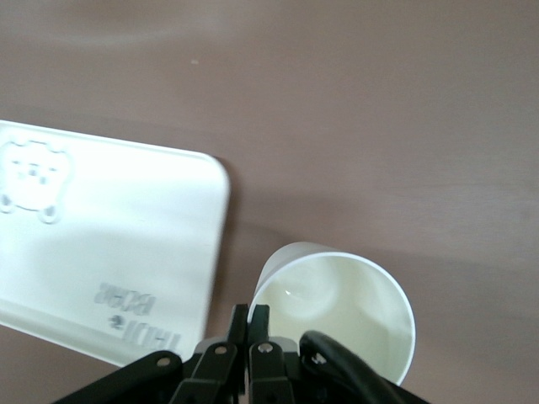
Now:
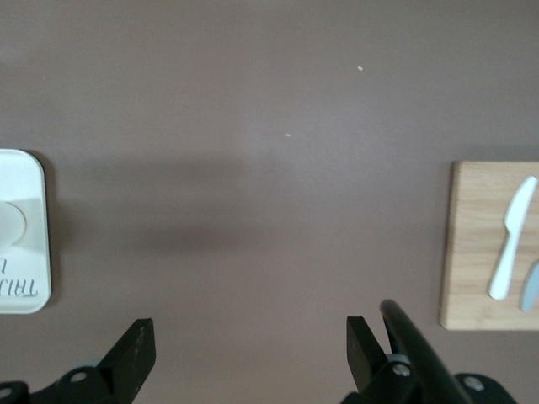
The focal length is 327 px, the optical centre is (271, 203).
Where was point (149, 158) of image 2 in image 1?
[383, 190]
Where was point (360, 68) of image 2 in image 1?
out of view
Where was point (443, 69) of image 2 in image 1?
out of view
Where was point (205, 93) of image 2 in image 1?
[499, 100]
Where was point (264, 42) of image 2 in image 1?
out of view
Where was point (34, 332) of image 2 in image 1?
out of view
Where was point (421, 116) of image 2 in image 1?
out of view
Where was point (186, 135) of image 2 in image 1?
[452, 162]
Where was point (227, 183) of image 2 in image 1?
[512, 252]
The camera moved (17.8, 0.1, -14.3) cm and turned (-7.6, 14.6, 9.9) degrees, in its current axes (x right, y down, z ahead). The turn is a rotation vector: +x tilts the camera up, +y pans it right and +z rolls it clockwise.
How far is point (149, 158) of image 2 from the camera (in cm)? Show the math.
Match in image 1: (383, 190)
Lens distortion: small
Corrected for the turn = (383, 190) rotated by (7.6, -14.6, -9.9) degrees = (290, 136)
Disparity in x = 290 - 149 = 141 px
Pixels from centre = 290 - 271 = 19 px
Depth = (focal length * move right - pixels from centre * move ahead) / disparity = (327 * 17.8 - 19 * (-14.3)) / 141 = (5820.6 - (-271.7)) / 141 = 6092.3 / 141 = 43.2 cm
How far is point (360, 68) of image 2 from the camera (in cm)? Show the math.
Match in image 1: out of view, so can't triangulate
Estimated depth ~ 42.1 cm
